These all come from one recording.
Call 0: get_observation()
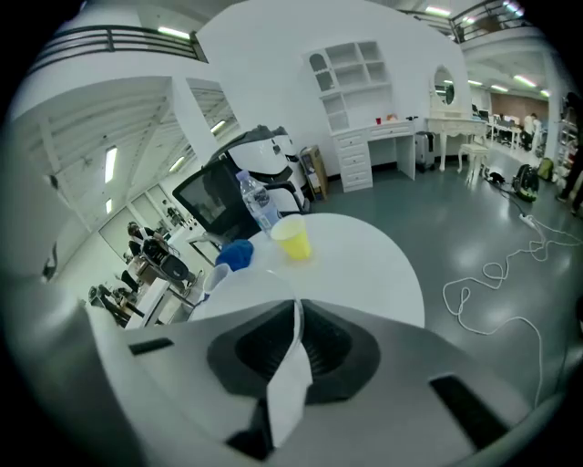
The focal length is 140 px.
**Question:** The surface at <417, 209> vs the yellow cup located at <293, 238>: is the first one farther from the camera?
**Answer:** yep

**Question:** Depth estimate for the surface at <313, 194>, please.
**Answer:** approx. 1759 mm

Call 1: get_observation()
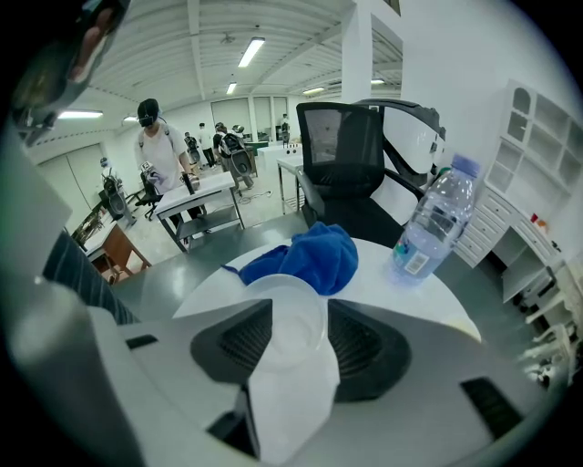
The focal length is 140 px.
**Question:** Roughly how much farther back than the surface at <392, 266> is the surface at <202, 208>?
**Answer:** approx. 937 mm

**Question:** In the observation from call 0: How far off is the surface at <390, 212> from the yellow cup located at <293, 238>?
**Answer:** approx. 1341 mm

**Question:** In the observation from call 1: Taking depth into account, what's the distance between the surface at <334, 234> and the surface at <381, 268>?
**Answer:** approx. 102 mm

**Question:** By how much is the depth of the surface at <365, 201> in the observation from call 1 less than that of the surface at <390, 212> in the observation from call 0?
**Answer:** 409 mm

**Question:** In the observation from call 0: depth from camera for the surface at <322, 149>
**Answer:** approx. 1891 mm

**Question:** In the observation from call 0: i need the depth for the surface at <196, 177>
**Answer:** approx. 752 mm

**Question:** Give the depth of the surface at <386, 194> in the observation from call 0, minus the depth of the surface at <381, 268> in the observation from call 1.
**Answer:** 1201 mm

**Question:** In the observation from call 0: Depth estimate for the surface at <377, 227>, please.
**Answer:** approx. 1121 mm

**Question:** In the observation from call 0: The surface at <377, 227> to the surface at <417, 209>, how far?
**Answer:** approx. 483 mm

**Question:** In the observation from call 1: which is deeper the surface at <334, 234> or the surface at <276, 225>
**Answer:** the surface at <276, 225>

